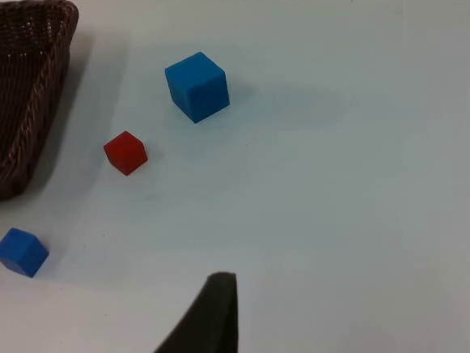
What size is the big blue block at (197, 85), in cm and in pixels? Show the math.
Real size: about 6.6 cm
Edge pixels: (185, 59), (212, 114)
Size in the image = sqrt((212 - 185)^2 + (114 - 59)^2) = 61 px
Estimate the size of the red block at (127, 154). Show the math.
Real size: about 3.8 cm
Edge pixels: (114, 137), (137, 167)
Size in the image = sqrt((137 - 114)^2 + (167 - 137)^2) = 38 px
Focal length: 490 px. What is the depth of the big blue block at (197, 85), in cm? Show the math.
Distance from the camera = focal length * real size / size in the image = 490 * 6.6 / 61 = 53.0 cm
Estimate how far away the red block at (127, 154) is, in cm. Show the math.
Distance from the camera = focal length * real size / size in the image = 490 * 3.8 / 38 = 49.0 cm
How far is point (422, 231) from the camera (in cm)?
45.0
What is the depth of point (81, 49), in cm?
66.1
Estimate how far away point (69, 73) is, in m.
0.630
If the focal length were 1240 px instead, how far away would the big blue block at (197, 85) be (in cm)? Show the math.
Distance from the camera = focal length * real size / size in the image = 1240 * 6.6 / 61 = 134.2 cm
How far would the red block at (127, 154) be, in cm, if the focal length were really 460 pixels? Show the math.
Distance from the camera = focal length * real size / size in the image = 460 * 3.8 / 38 = 46.0 cm
